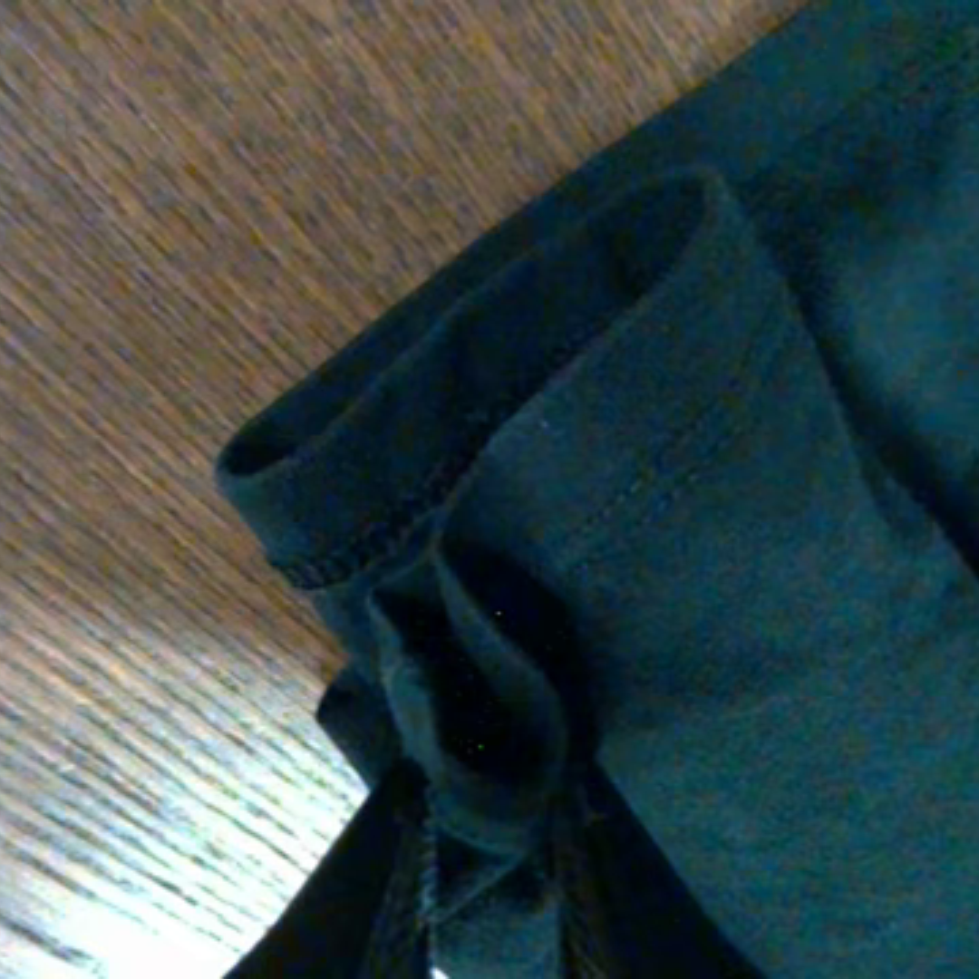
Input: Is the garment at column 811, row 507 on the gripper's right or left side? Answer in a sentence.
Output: The side of the gripper that the garment is on is the right.
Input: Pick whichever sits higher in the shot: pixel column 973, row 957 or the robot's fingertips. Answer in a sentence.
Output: In the shot, the robot's fingertips appear higher than pixel column 973, row 957.
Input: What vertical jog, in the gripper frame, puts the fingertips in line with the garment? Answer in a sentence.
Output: The up/down offset of the garment from the tool axis, in the gripper's frame, is 1.3 inches up.
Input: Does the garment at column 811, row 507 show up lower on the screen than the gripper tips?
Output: No.
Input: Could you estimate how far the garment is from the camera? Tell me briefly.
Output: From the lens, the garment is about 3.3 inches away.
